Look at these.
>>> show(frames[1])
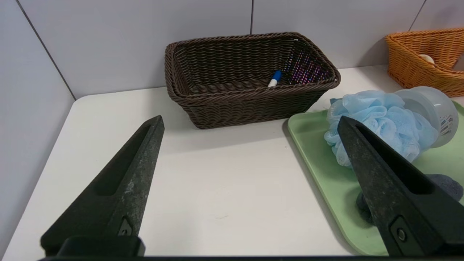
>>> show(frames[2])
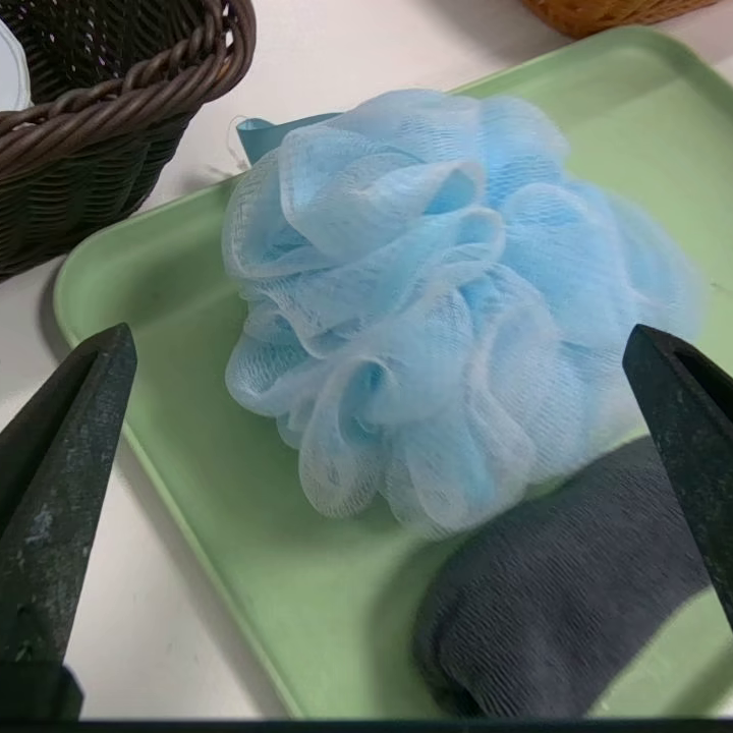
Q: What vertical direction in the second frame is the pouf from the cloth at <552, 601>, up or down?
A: Up
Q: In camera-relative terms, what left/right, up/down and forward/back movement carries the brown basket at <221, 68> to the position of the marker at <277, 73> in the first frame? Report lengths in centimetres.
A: Right: 12.9 centimeters, down: 0.9 centimeters, forward: 1.4 centimeters
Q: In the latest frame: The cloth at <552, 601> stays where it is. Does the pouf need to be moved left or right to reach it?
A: Right
